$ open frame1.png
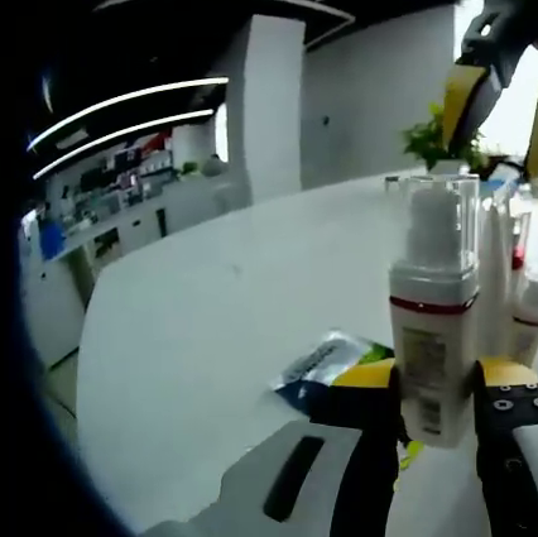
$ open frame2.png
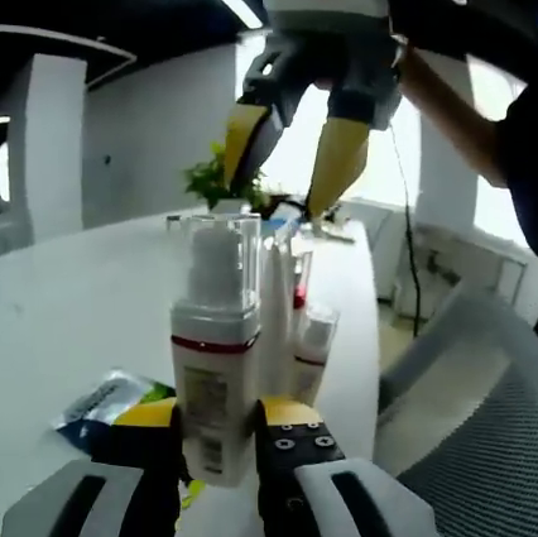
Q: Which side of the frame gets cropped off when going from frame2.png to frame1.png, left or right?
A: Right
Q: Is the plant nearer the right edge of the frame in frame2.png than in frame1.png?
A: No
